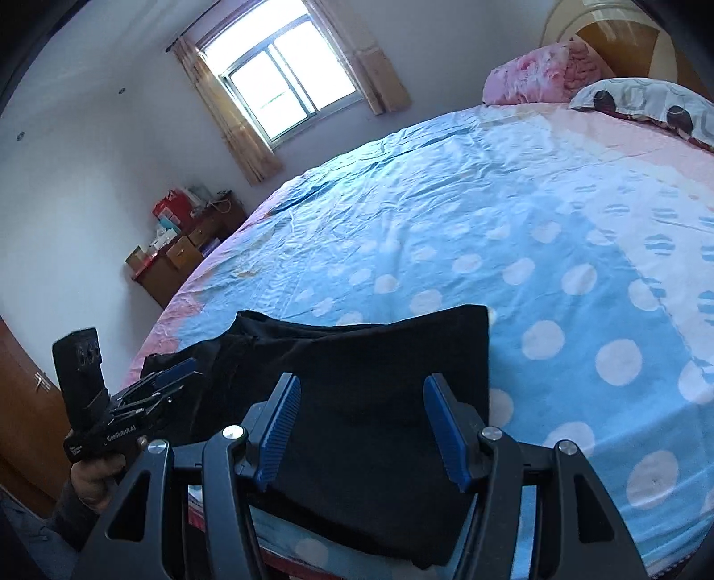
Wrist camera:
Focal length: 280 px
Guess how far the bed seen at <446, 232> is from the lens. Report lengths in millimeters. 292 mm
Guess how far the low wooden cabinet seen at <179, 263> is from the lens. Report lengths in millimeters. 1712 mm
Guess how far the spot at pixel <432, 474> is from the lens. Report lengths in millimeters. 126 mm
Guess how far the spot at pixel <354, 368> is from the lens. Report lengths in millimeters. 188 mm
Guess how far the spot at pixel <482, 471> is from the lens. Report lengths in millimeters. 61 mm
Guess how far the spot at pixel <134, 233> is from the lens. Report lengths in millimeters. 1769 mm
